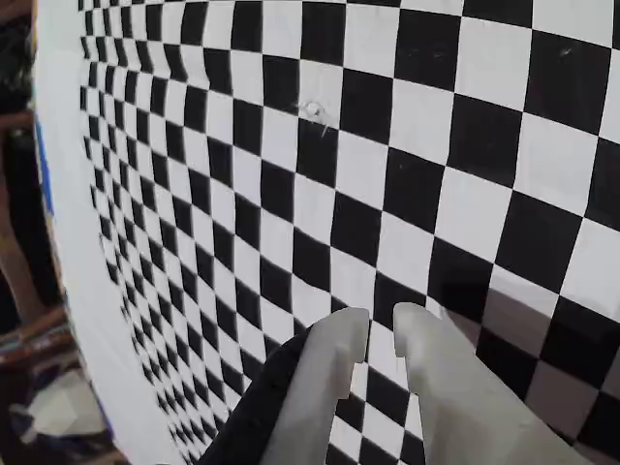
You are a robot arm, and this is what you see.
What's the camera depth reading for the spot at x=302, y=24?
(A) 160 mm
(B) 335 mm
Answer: A
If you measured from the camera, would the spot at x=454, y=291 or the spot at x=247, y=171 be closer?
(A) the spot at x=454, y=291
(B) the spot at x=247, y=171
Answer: A
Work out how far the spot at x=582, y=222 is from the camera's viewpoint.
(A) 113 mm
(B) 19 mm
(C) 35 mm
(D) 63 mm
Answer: A
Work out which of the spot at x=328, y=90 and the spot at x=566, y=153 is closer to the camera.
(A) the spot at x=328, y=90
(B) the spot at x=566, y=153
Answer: B
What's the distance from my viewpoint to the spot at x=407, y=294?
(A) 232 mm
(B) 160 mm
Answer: B
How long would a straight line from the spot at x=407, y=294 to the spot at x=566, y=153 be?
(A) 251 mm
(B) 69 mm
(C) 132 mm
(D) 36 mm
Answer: B
